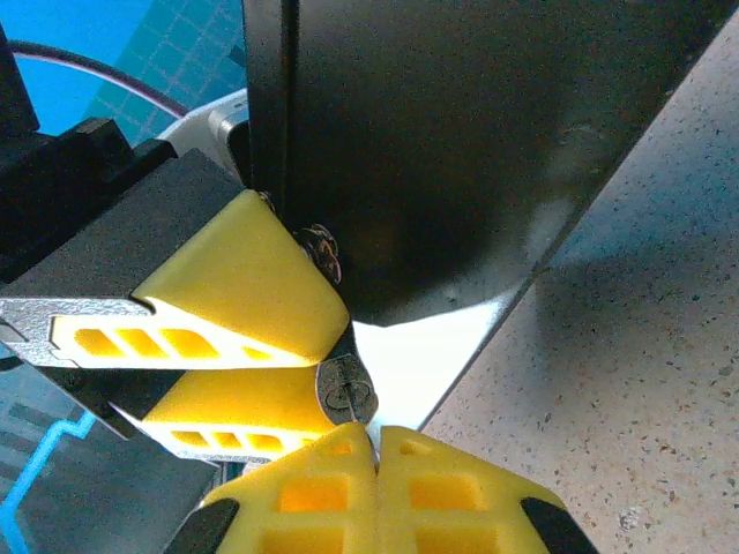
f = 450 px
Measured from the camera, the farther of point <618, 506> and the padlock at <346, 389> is point <618, 506>.
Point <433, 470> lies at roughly 3 inches from the camera.
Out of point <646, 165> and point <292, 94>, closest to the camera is point <292, 94>.
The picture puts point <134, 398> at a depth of 5 inches.
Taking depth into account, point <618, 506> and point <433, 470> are 6 inches apart.
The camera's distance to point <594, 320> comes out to 10 inches.
